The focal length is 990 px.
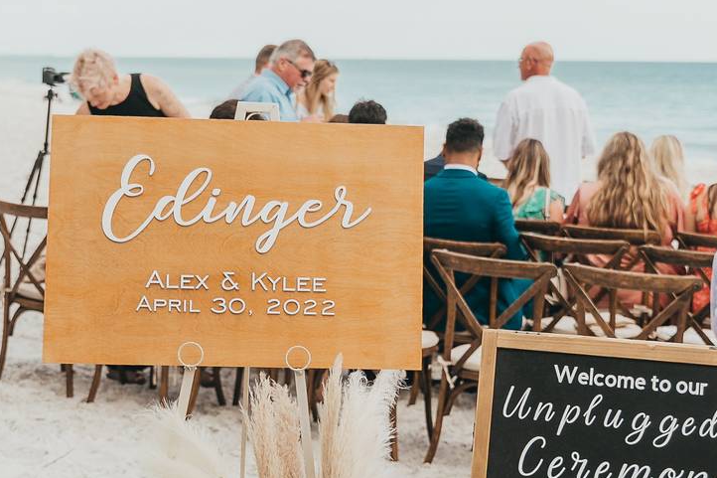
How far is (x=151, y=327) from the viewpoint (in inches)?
90.6

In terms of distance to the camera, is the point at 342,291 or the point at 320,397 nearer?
the point at 342,291

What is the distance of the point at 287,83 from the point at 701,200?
2571mm

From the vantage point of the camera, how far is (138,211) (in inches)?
91.0

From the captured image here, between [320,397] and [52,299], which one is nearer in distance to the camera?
[52,299]

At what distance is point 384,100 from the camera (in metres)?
45.9

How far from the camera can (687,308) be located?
377 centimetres

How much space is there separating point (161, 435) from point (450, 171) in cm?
281

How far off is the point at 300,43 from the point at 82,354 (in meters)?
4.05

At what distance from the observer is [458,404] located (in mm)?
4972

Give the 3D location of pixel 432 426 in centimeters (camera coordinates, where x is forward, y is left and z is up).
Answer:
(452, -34, -85)

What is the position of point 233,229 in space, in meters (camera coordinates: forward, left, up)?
(2.32, 0.29, 0.02)

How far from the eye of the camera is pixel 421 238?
7.48ft

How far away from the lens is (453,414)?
4.80m

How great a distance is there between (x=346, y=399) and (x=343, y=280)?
0.58m

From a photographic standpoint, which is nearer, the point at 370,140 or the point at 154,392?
the point at 370,140

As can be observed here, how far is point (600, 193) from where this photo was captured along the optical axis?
4.90 m

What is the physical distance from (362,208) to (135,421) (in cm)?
255

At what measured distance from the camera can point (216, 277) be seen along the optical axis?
2.31 m

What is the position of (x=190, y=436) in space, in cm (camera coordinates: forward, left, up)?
(178, 30, -35)

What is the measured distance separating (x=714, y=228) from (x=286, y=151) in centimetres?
324
